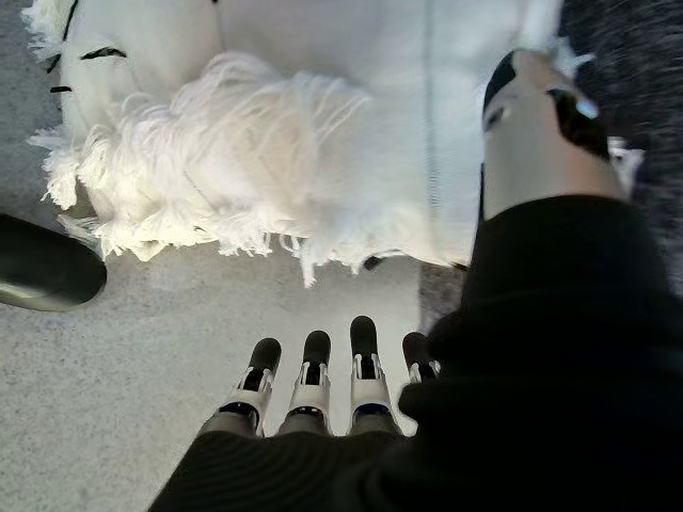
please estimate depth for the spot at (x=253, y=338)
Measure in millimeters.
347 mm.
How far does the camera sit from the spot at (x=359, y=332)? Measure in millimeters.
150 mm.
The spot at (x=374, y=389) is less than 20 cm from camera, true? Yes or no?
Yes.
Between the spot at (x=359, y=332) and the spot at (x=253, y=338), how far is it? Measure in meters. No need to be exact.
0.23 m.
